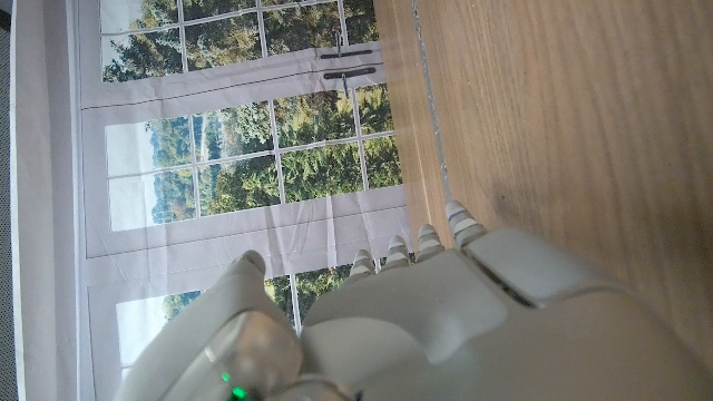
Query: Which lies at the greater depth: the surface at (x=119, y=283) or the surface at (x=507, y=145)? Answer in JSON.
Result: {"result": "surface at (x=119, y=283)"}
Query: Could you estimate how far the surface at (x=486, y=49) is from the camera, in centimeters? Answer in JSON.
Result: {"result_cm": 19.0}
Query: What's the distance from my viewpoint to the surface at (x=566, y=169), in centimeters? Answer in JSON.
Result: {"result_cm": 13.5}
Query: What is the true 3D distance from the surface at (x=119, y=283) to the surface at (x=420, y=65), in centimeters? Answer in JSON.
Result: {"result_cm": 73.4}
